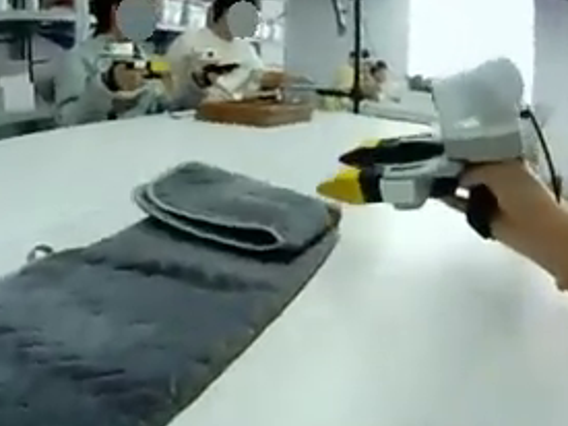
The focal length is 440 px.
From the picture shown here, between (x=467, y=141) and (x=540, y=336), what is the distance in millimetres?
152

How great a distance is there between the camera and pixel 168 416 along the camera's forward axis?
0.589 ft

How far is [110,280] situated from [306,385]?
0.154 m

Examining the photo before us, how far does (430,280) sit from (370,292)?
68mm

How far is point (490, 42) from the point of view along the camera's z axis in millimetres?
5124

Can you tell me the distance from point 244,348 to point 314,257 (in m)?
0.131

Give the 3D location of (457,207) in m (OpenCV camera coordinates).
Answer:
(0.157, -0.007, 0.373)

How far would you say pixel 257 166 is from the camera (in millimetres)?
708

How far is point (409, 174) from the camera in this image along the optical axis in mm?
346

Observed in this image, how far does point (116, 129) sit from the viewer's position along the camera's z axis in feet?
3.500

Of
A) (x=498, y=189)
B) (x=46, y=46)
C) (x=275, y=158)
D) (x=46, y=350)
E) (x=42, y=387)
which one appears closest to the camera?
(x=42, y=387)

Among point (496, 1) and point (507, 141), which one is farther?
point (496, 1)

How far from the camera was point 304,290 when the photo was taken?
1.052 ft

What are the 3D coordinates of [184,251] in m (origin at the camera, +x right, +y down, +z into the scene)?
(-0.077, 0.030, 0.333)

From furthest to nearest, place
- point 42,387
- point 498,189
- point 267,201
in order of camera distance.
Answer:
point 267,201 → point 498,189 → point 42,387

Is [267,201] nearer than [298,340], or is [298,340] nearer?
[298,340]

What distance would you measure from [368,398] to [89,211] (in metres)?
0.354

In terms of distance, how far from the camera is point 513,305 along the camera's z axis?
326 millimetres

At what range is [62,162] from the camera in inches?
26.28

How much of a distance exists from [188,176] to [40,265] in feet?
0.584

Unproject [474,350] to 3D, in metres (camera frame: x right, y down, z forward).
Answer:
(0.130, 0.085, 0.261)

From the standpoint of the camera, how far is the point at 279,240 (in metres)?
0.352

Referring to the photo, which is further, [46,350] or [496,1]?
[496,1]
